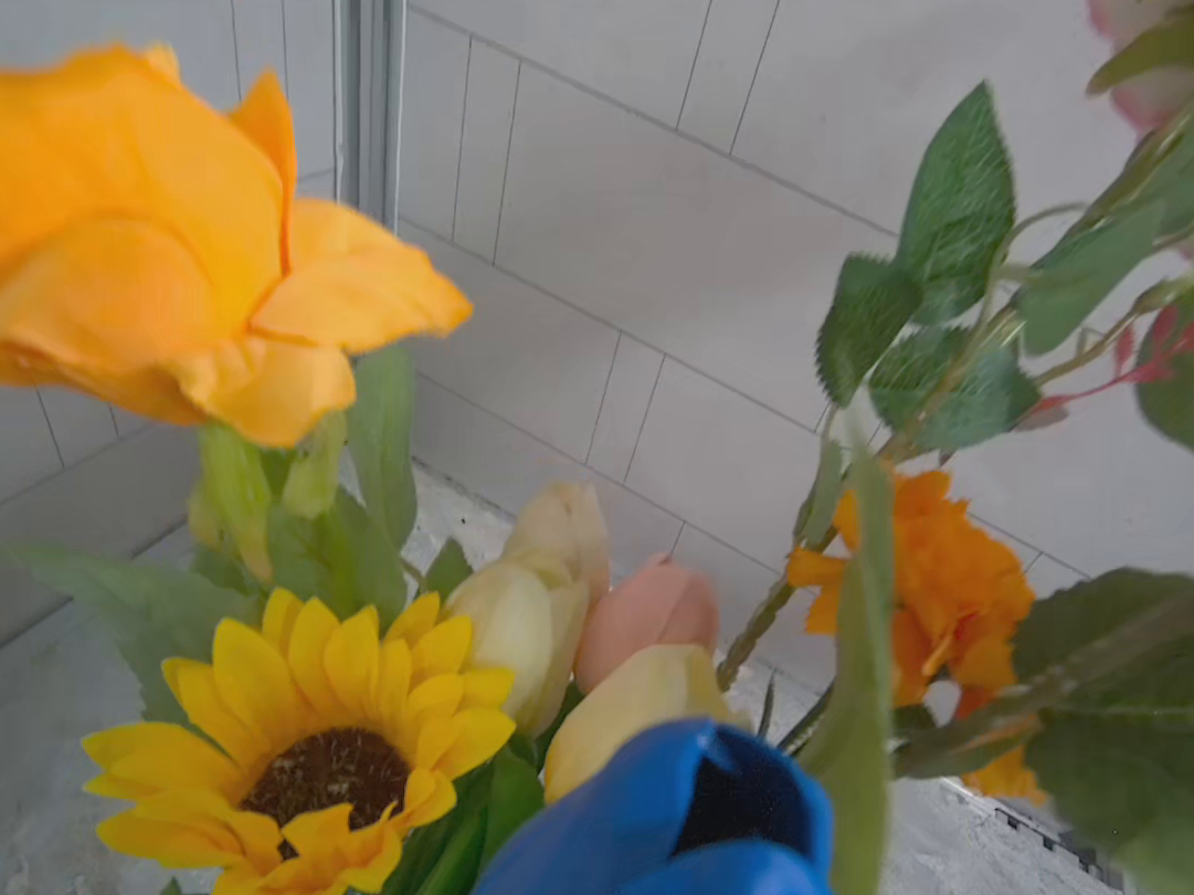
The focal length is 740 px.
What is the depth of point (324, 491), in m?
0.137
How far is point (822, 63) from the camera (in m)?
0.400
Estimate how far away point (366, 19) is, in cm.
45.0
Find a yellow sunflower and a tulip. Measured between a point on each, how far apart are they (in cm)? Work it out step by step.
Yellow sunflower: at (346, 725), depth ≈ 14.5 cm
Tulip: at (662, 604), depth ≈ 17.0 cm
Gap in the image plane ≈ 6.5 cm
Depth gap = 17.0 − 14.5 = 2.5 cm
Distance = √(gap in the image plane² + depth gap²) = √(6.5² + 2.5²) = 7.0 cm
